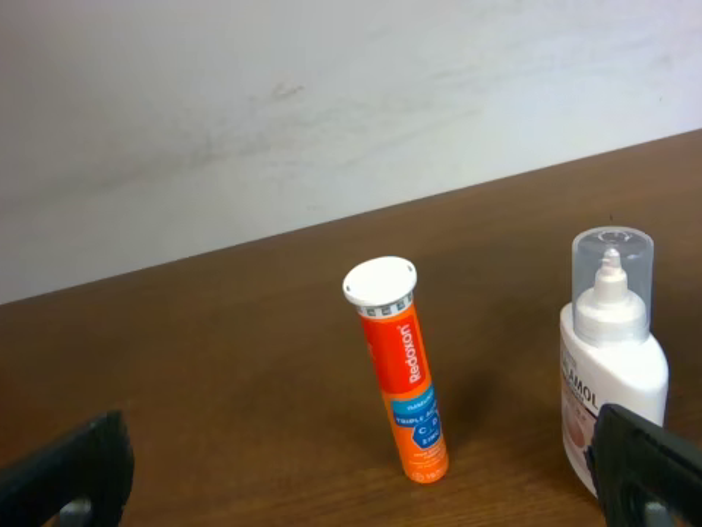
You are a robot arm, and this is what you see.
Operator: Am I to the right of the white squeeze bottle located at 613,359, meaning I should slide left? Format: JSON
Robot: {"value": false}
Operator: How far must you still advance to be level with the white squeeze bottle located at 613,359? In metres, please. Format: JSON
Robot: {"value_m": 0.091}
